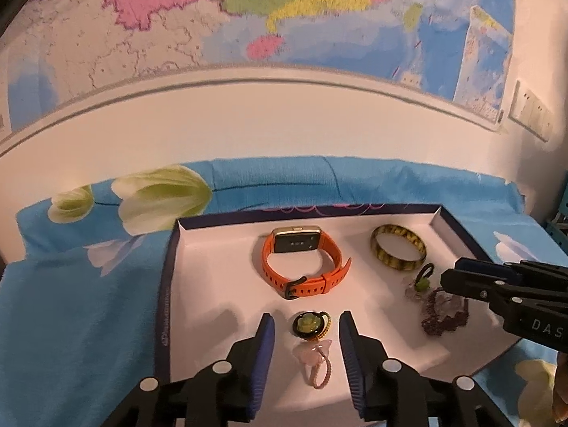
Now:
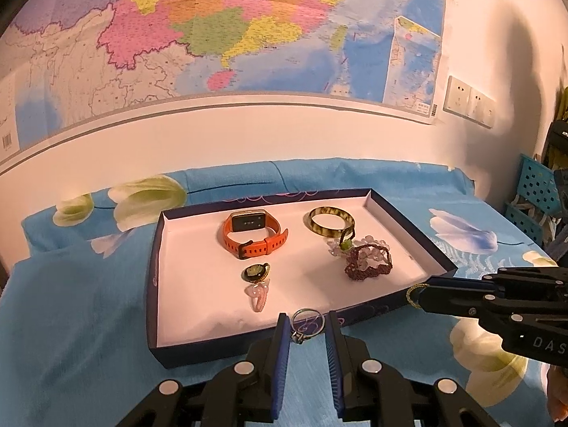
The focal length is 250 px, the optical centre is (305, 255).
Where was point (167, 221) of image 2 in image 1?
[183, 231]
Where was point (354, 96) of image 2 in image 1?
[425, 89]
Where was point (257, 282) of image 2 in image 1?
[311, 341]
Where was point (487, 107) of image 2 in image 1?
[546, 119]
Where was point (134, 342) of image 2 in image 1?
hidden
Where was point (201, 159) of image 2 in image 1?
[234, 147]
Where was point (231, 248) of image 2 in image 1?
[275, 283]
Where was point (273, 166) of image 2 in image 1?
[325, 164]
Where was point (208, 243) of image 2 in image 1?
[239, 267]
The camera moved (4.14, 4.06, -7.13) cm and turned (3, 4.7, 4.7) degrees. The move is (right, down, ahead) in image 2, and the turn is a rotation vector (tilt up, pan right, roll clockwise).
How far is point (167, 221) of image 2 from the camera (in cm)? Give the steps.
Same point in image 1: (183, 231)
Lens distortion: too large to triangulate
Depth ≈ 26.9 cm
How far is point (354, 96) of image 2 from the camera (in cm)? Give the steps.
Same point in image 1: (425, 89)
Lens distortion: too large to triangulate
Depth ≈ 34.9 cm
